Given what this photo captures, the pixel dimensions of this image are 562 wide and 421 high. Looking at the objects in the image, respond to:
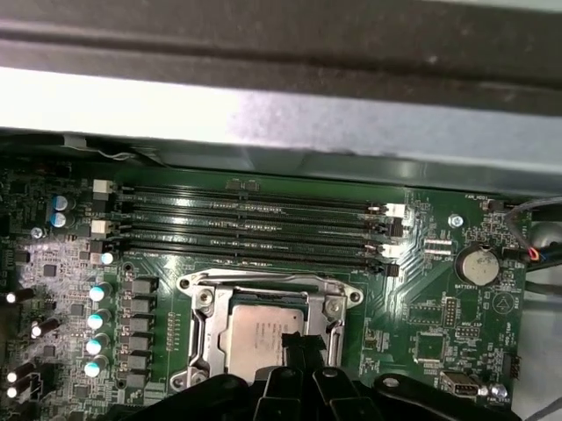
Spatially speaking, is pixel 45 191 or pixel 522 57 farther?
pixel 45 191

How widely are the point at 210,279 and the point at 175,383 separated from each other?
0.063 m

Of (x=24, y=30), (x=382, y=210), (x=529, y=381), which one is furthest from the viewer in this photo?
(x=529, y=381)

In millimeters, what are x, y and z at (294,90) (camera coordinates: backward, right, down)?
(-41, 2, -15)

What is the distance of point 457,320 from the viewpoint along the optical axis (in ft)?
0.638

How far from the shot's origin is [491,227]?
0.633ft

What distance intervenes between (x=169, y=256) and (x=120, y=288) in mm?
32

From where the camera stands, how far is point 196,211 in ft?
0.617

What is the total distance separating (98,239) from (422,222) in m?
0.172

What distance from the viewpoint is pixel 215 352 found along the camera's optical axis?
18.6 centimetres

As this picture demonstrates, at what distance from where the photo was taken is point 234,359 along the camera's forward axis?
18.6 cm

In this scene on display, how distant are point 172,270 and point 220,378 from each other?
0.317 feet

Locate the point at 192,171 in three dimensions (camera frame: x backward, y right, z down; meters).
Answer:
(-0.188, -0.048, -0.024)

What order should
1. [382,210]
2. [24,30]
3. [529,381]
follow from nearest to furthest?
[24,30]
[382,210]
[529,381]

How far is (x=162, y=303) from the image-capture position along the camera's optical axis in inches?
7.53

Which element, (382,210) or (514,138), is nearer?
(514,138)

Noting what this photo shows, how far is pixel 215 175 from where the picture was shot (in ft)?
0.618

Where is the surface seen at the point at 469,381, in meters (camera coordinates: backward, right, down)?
(-0.185, 0.101, 0.090)

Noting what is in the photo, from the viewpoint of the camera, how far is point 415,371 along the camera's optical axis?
19.5 centimetres

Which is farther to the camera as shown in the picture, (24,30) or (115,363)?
(115,363)

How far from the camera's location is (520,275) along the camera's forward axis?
7.65 inches

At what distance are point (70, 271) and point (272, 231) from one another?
0.114 metres

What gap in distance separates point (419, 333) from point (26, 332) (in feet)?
0.719
